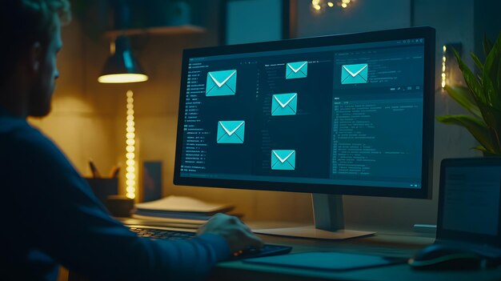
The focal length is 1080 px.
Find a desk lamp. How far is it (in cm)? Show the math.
Pixel: (125, 74)
Edges: (120, 36), (133, 198)
Apparent span = sqrt((133 - 120)^2 + (198 - 36)^2) = 163 px
Actual span ≈ 45.3 cm
Distance from the camera = focal length * actual span / apparent span = 1080 * 45.3 / 163 = 300.1 cm
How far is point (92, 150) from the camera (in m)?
3.213
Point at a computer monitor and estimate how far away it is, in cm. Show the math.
Pixel: (310, 118)
Edges: (178, 126), (433, 114)
Apparent span = sqrt((433 - 178)^2 + (126 - 114)^2) = 255 px
Actual span ≈ 57.4 cm
Distance from the camera = focal length * actual span / apparent span = 1080 * 57.4 / 255 = 243.1 cm
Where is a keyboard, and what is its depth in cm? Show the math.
Pixel: (191, 234)
Edges: (129, 226), (287, 252)
Apparent span = sqrt((287 - 129)^2 + (252 - 226)^2) = 160 px
Actual span ≈ 32.7 cm
Distance from the camera = focal length * actual span / apparent span = 1080 * 32.7 / 160 = 220.7 cm
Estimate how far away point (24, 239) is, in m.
1.792
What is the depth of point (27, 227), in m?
1.784
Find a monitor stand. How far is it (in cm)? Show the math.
Pixel: (322, 221)
Edges: (255, 232), (374, 232)
Apparent span = 374 - 255 = 119 px
Actual span ≈ 27.4 cm
Distance from the camera = focal length * actual span / apparent span = 1080 * 27.4 / 119 = 248.7 cm
